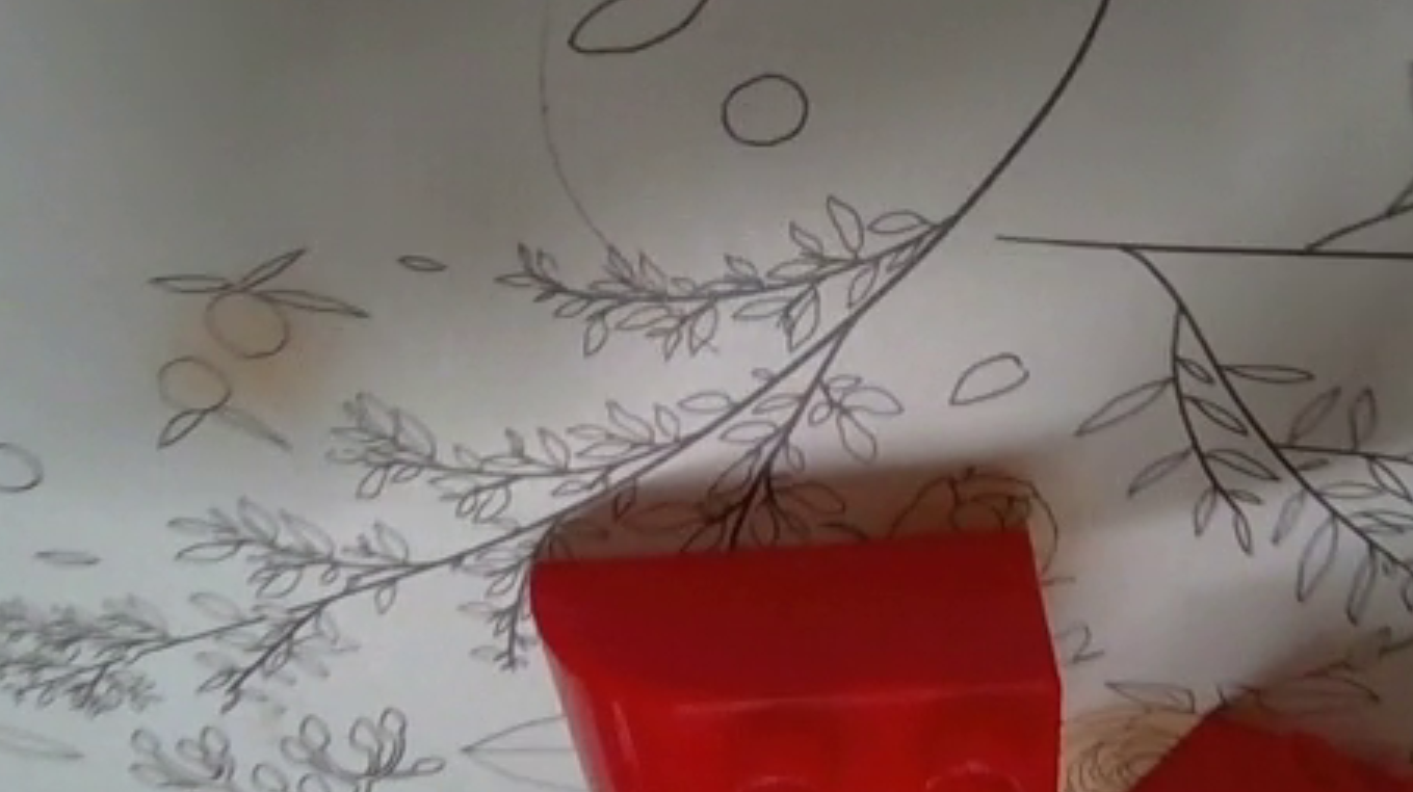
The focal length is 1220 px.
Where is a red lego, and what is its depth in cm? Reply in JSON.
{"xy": [806, 709], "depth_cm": 10.1}
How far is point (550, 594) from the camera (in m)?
0.12
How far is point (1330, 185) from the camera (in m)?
0.09
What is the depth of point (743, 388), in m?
0.10
